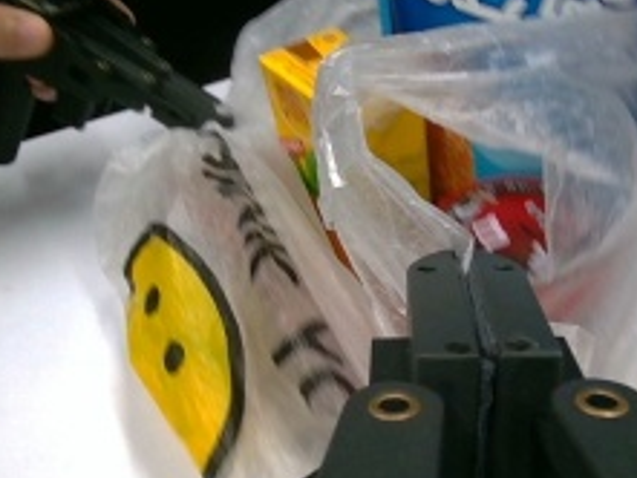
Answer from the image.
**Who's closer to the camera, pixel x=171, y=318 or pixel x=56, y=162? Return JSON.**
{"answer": "pixel x=171, y=318"}

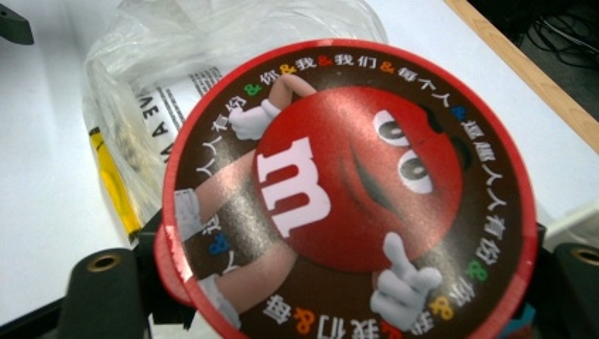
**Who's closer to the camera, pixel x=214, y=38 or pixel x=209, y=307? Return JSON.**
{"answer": "pixel x=209, y=307"}

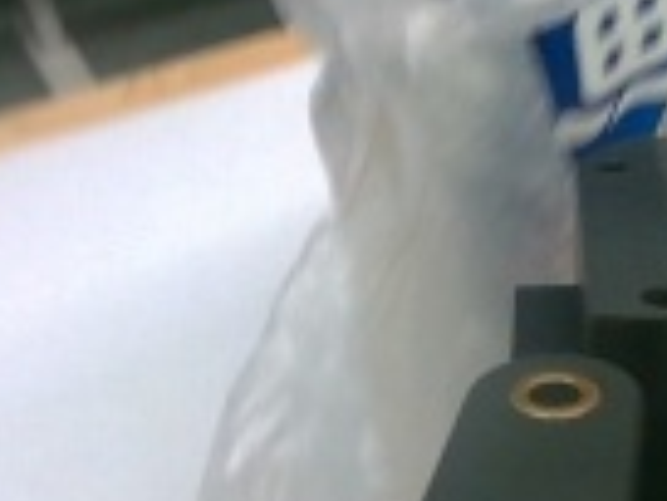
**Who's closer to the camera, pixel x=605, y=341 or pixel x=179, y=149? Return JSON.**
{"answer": "pixel x=605, y=341"}

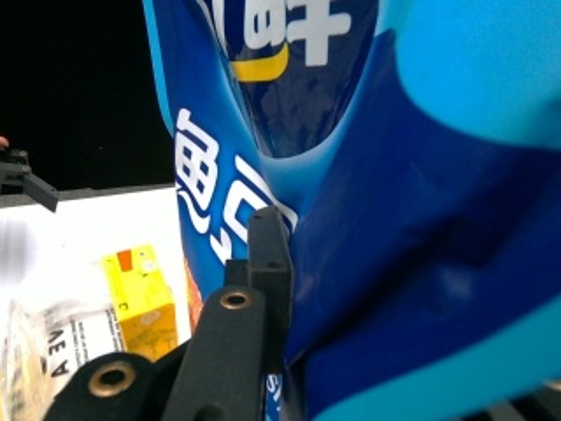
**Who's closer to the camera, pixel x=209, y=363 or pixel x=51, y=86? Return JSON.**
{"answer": "pixel x=209, y=363"}

